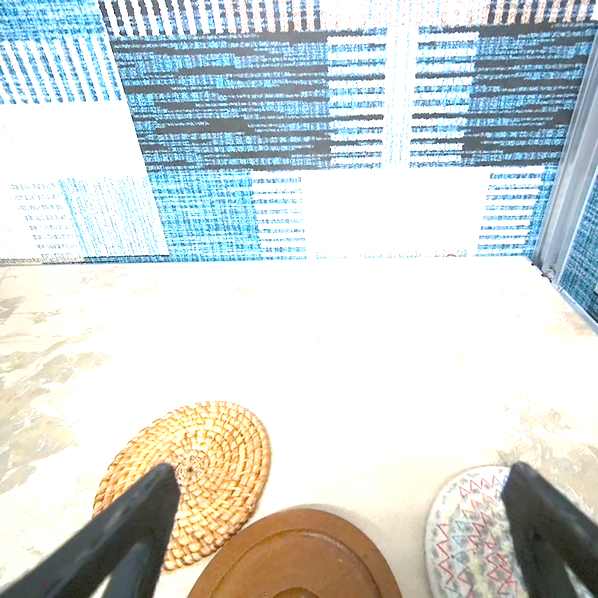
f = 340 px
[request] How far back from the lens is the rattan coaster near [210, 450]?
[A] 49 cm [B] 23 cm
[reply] B
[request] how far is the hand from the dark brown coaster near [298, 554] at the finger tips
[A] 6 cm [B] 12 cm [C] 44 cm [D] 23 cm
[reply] B
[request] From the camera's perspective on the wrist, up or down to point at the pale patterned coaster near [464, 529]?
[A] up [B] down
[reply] B
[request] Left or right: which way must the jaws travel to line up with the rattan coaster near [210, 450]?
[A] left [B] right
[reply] A
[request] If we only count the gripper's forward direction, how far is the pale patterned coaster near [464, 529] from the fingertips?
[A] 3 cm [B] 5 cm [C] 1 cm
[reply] B
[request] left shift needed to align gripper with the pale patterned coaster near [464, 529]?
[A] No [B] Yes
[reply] A
